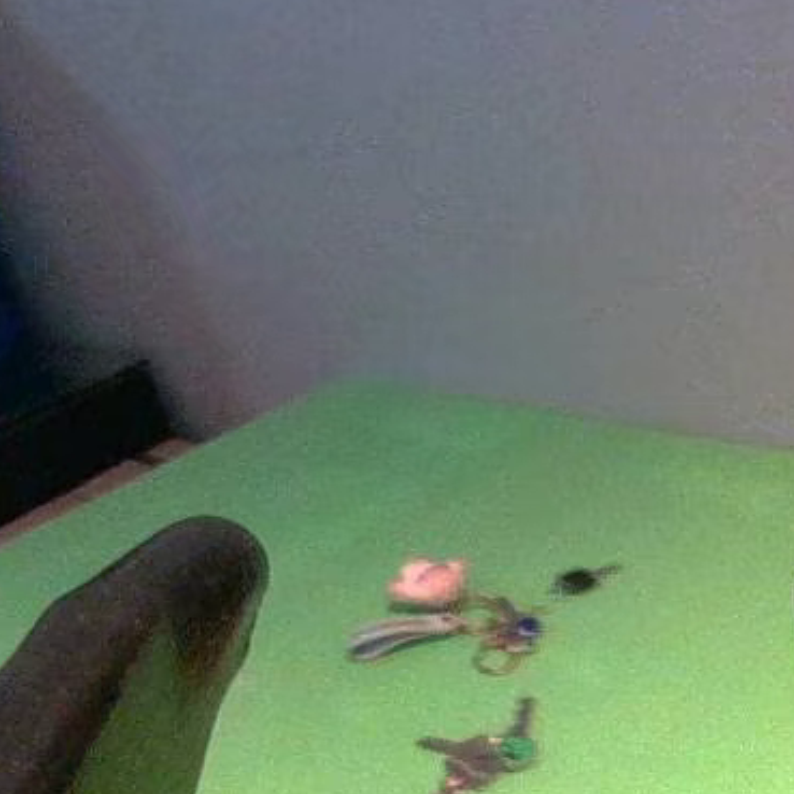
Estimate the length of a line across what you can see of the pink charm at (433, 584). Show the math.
True size ~ 4.1 cm
Edge pixels: (390, 584), (463, 584)
Size in the image = 463 - 390 = 73 px
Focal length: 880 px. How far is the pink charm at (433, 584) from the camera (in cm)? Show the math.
Depth = focal length * true size / size in the image = 880 * 4.1 / 73 = 49.4 cm
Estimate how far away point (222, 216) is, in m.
0.84
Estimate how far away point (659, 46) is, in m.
0.52
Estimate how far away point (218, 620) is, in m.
0.09
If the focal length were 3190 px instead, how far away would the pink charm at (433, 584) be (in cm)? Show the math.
Depth = focal length * true size / size in the image = 3190 * 4.1 / 73 = 179.2 cm
